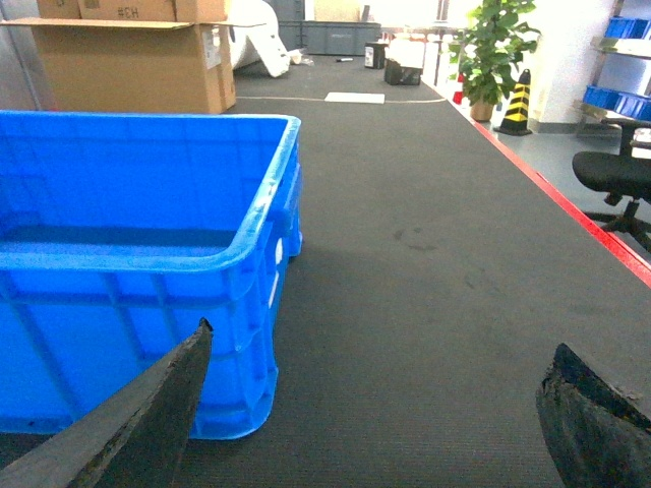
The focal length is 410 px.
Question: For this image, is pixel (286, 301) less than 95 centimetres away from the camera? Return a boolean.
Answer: True

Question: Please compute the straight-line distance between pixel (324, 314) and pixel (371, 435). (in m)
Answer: 0.155 metres

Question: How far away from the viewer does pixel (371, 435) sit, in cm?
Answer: 33.4 centimetres

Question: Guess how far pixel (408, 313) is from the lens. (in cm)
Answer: 46.6 centimetres

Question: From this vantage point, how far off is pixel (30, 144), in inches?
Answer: 20.4 inches

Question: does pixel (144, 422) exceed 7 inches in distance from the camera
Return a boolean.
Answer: False

